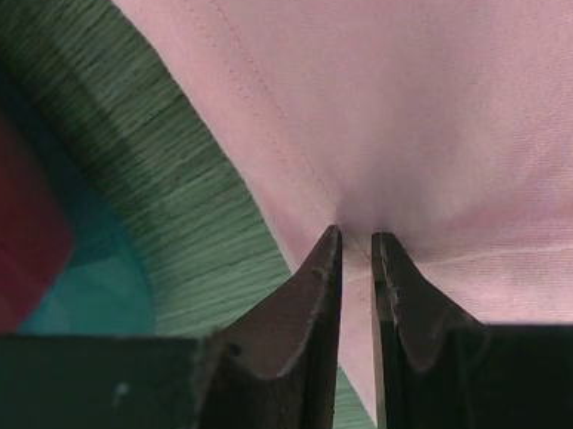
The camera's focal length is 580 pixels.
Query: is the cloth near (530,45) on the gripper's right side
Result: yes
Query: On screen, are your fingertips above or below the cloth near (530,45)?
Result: below
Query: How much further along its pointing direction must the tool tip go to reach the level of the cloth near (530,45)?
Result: 1.1 cm
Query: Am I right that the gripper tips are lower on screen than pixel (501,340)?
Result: no
